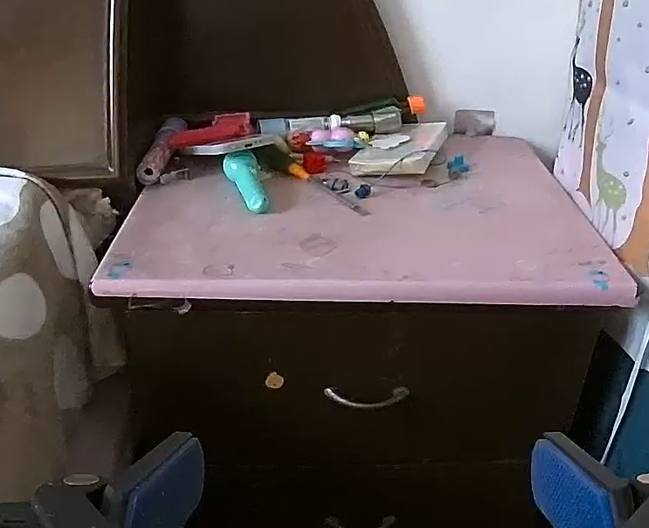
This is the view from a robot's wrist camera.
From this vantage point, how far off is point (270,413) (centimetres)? Approx. 60.1 centimetres
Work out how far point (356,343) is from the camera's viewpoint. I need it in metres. Approx. 0.560 metres
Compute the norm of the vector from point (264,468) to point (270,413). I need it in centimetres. Approx. 7.9 centimetres
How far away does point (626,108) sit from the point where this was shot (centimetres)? Approx. 54.7 centimetres
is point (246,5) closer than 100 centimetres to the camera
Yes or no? Yes
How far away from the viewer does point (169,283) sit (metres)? Approx. 0.527 metres
